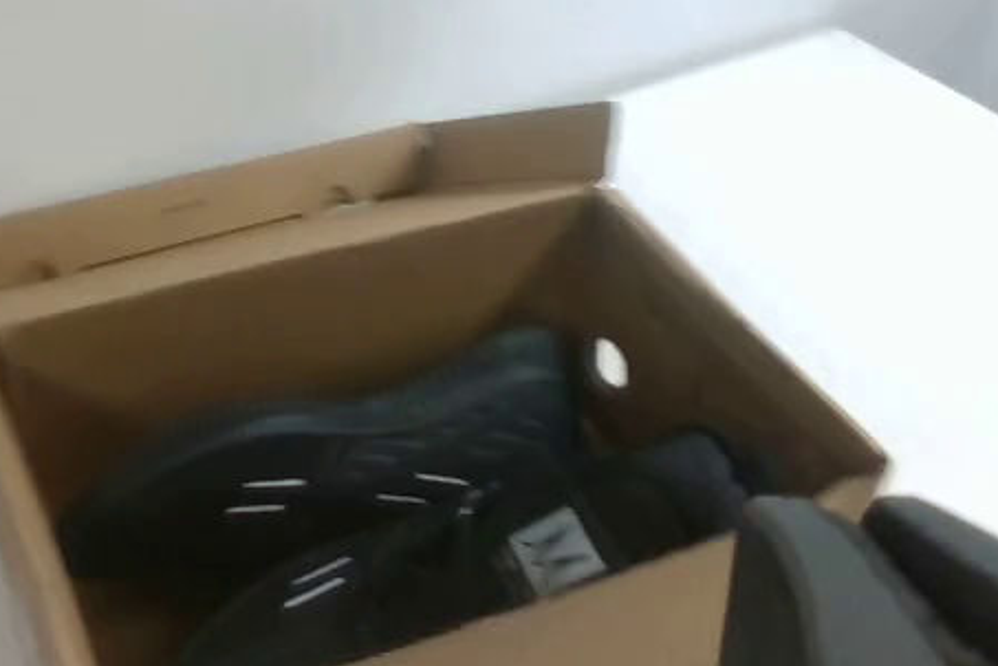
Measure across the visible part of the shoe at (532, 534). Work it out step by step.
Real span ~ 22.6 cm
Edges: (177, 664), (732, 462)
Span in pixels = sqrt((732 - 177)**2 + (664 - 462)**2) = 591 px
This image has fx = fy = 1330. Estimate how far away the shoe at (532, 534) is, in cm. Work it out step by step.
Distance = focal length * real span / span in pixels = 1330 * 22.6 / 591 = 50.9 cm
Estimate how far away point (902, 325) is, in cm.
77.6
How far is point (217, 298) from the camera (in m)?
0.60
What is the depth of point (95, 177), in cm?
76.7
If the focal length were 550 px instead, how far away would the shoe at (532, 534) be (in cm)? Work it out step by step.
Distance = focal length * real span / span in pixels = 550 * 22.6 / 591 = 21.0 cm
